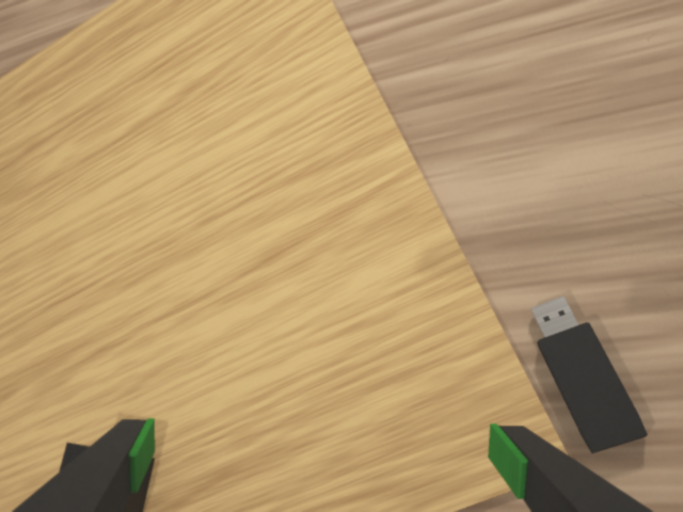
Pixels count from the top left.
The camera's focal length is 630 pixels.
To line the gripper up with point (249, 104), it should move 2.5 centimetres to the left and 9.0 centimetres up.
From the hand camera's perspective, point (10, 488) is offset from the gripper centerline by 9.2 centimetres down.
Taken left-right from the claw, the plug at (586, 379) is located 9.3 centimetres to the right.
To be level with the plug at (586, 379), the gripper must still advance 7.1 centimetres.
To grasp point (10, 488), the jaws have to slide left.
